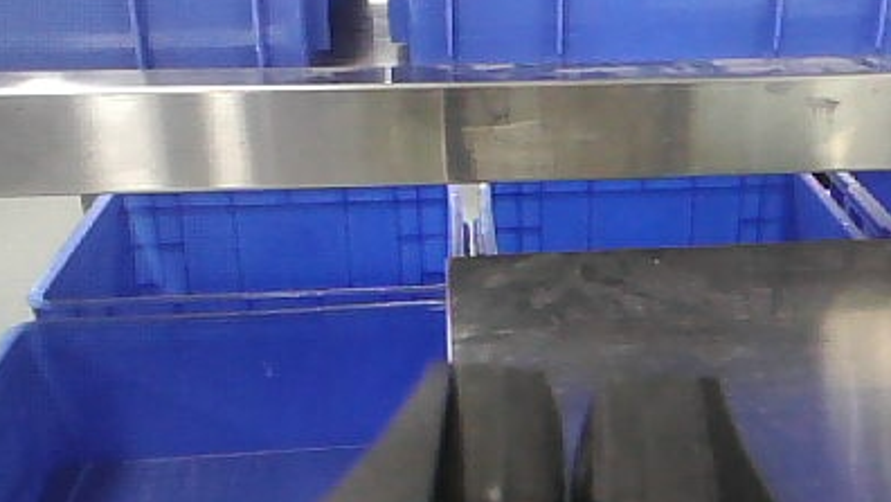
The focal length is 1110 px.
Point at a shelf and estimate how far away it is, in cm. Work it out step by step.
Location: (637, 127)
Edges: (568, 79), (570, 178)
Apparent size = sqrt((570 - 568)^2 + (178 - 79)^2) = 99 px
Actual size: about 5.9 cm
Distance from the camera = focal length * actual size / apparent size = 1110 * 5.9 / 99 = 66.2 cm
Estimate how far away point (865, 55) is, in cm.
68.7
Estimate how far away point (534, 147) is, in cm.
62.5
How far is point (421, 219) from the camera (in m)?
1.444
